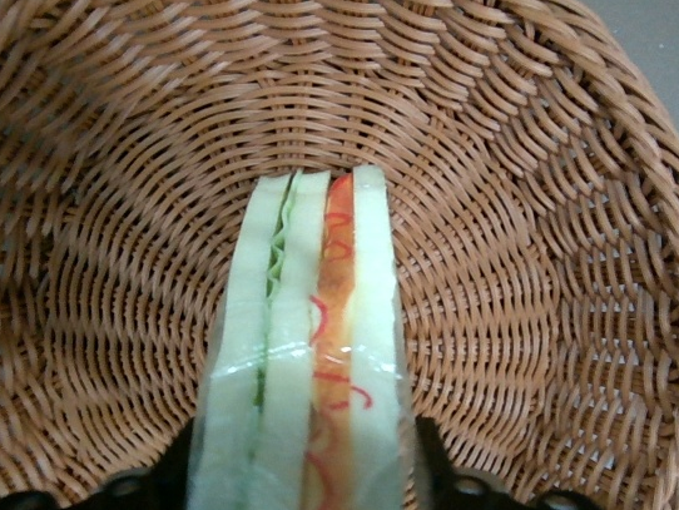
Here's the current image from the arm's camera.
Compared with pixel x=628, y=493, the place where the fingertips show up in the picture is higher.
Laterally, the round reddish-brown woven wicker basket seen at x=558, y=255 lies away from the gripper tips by 9.6 cm right.
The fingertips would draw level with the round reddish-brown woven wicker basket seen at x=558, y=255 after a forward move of 4.1 cm.
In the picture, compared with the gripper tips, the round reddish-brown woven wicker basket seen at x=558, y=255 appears higher.
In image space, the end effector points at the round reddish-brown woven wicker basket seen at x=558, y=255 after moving up.
